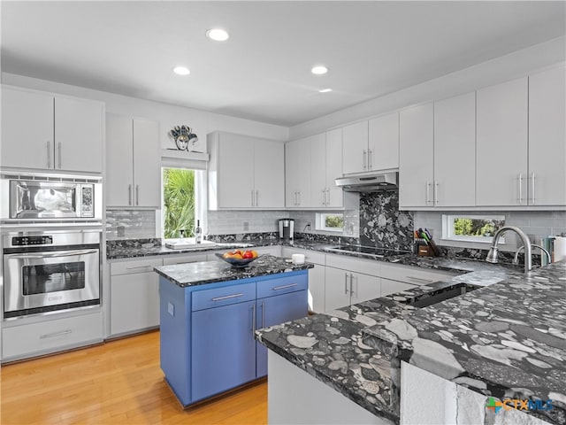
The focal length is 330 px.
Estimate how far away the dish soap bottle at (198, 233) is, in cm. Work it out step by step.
Edge pixels: (197, 219), (198, 243)
True size ≈ 33.1 cm
Size in the image = √((198 − 197)² + (243 − 219)²) = 24 px
Depth = focal length × true size ÷ size in the image = 330 × 33.1 ÷ 24 = 455.1 cm
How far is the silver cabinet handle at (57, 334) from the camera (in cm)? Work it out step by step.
Edge pixels: (39, 337), (72, 331)
True size ≈ 30.3 cm
Size in the image = √((72 − 39)² + (337 − 331)²) = 34 px
Depth = focal length × true size ÷ size in the image = 330 × 30.3 ÷ 34 = 294.1 cm
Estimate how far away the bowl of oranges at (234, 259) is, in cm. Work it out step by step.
Edge pixels: (215, 255), (258, 255)
True size ≈ 32.3 cm
Size in the image = 258 − 215 = 43 px
Depth = focal length × true size ÷ size in the image = 330 × 32.3 ÷ 43 = 247.9 cm
